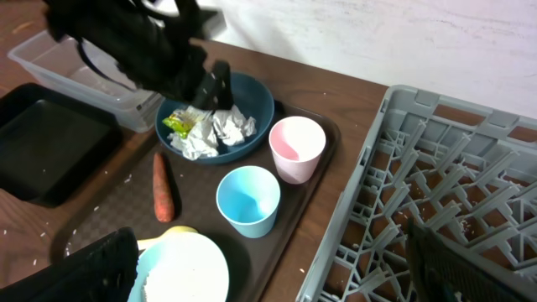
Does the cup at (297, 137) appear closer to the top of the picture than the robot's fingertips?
yes
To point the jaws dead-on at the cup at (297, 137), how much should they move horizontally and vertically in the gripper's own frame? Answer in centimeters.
right 4.4 cm, down 7.9 cm
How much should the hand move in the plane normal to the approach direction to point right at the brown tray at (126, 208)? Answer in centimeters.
left 21.5 cm, down 18.3 cm
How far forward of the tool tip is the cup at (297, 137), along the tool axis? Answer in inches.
11.7 in
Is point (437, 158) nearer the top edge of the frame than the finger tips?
yes
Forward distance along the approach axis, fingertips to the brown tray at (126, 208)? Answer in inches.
10.5 in
